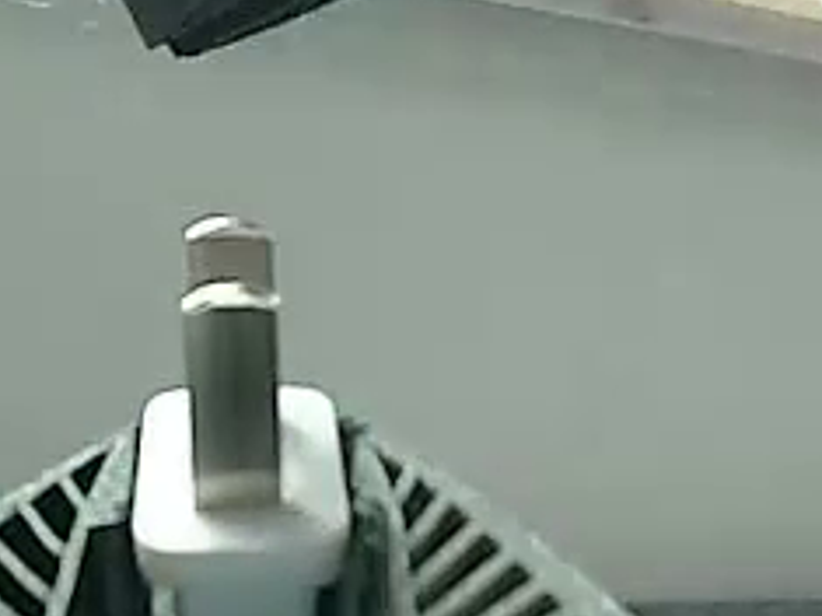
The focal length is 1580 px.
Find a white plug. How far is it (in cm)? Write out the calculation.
Location: (239, 477)
Edge pixels: (145, 568), (337, 568)
Apparent size = 337 − 145 = 192 px
Actual size ≈ 1.4 cm
Distance from the camera = focal length × actual size / apparent size = 1580 × 1.4 / 192 = 11.5 cm
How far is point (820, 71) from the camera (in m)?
0.619
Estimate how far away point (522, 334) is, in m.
0.591
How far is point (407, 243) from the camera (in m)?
0.556
